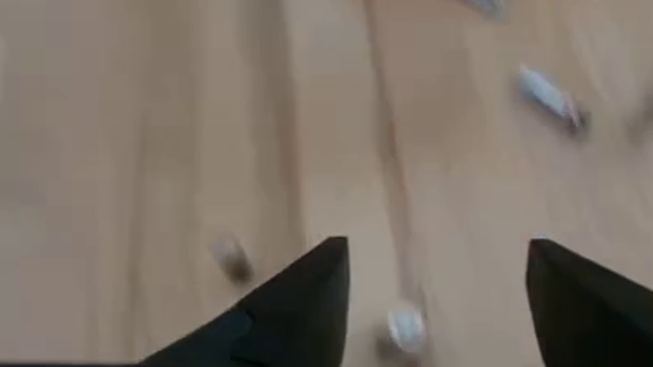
How far ahead of your fingertips is the battery @ (403, 329), counting only the way the gripper faces?
a: 6.1 cm
b: 4.3 cm
c: 8.6 cm
d: 3.0 cm
Answer: c: 8.6 cm
I'm the arm. In my wrist camera, how far is the battery @ (403, 329) above or below where I'm pointing?
a: 8.6 cm up
b: 8.6 cm down
Answer: b: 8.6 cm down
Relative to the gripper, how far over to the left or right is the battery @ (403, 329) (cm)?
Answer: 0.6 cm left.
